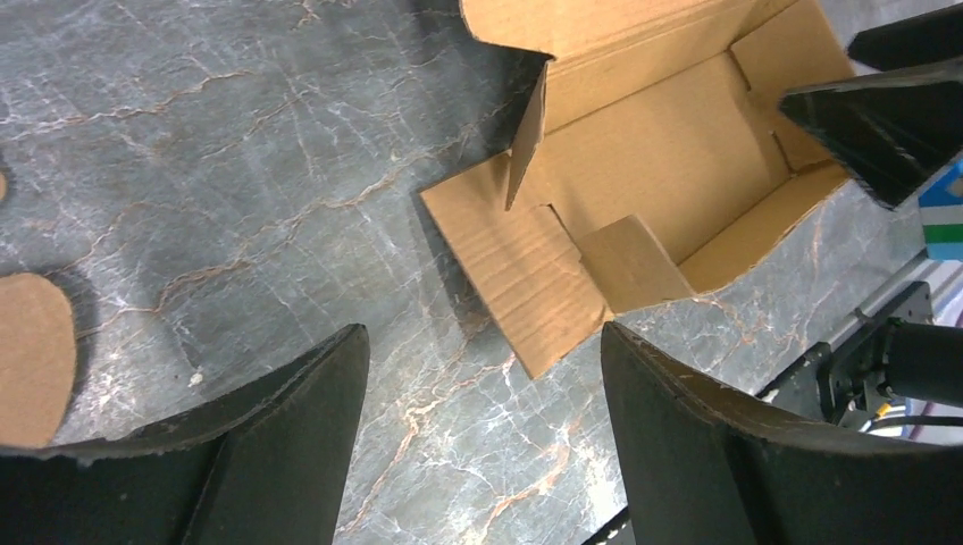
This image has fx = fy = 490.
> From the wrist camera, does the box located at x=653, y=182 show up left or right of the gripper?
right
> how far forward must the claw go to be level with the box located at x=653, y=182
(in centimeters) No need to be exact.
12 centimeters ahead.
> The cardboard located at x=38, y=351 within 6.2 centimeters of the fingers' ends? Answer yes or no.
No.
